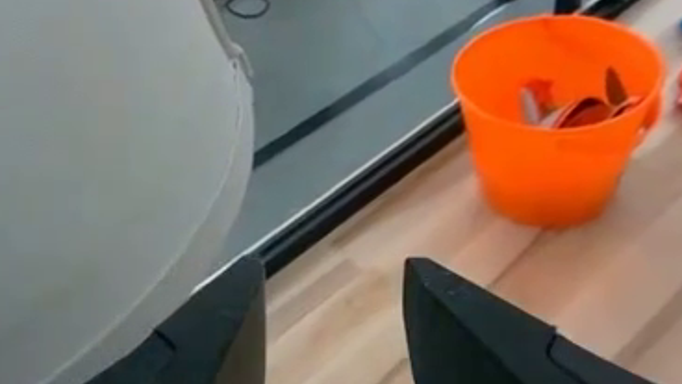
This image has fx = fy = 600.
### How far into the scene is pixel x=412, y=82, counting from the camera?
211.5 cm

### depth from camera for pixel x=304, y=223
53.0 cm

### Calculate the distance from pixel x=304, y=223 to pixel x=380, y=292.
9.4 cm

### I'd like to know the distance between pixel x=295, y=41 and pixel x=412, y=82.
60.0 cm

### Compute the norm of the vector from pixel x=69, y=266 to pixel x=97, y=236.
1.1 cm

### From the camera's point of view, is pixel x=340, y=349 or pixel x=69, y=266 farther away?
Pixel x=340, y=349

